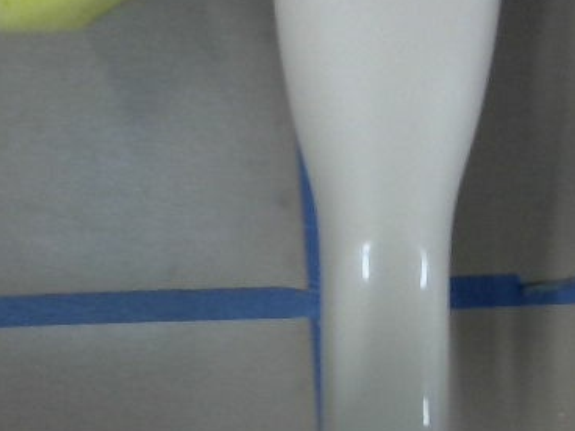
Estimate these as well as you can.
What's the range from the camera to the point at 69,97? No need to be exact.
The point at 69,97 is at a depth of 19 cm.

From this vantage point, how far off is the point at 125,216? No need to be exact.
In this image, the depth of the point at 125,216 is roughly 20 cm.

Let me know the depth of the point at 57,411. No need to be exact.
The distance from the camera to the point at 57,411 comes out to 22 cm.

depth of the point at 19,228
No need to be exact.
Measured from the camera, the point at 19,228 is 20 cm away.

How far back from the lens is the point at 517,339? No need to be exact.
The depth of the point at 517,339 is 20 cm.

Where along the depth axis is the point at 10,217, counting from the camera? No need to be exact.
The depth of the point at 10,217 is 20 cm.

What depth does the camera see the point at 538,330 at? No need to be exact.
In camera coordinates, the point at 538,330 has a depth of 20 cm.

